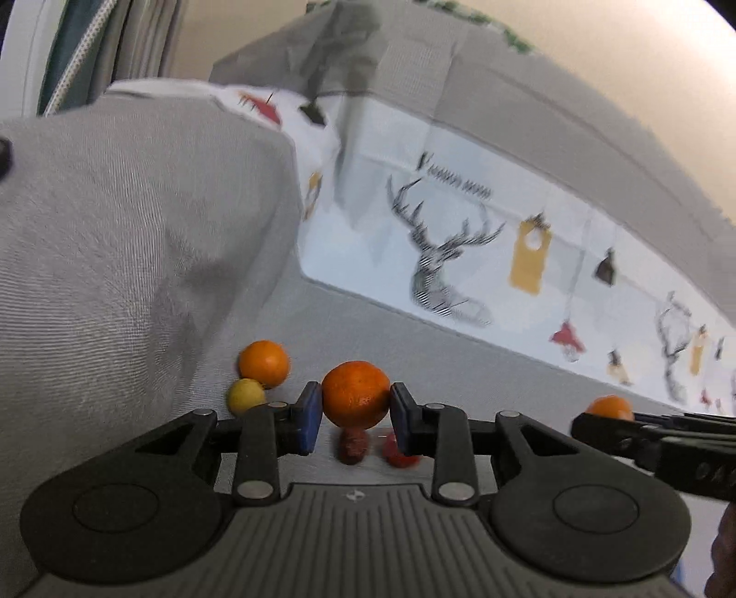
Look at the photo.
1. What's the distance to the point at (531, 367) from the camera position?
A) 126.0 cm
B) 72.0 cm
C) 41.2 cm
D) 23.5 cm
C
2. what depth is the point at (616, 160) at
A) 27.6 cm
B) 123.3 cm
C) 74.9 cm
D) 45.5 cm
D
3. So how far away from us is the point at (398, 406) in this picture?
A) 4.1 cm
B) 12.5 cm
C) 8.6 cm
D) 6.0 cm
B
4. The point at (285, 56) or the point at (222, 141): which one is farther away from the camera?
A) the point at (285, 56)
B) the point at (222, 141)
A
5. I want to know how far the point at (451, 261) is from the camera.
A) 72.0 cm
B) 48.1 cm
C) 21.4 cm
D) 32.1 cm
B
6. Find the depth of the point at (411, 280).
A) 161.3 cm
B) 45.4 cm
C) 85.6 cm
B
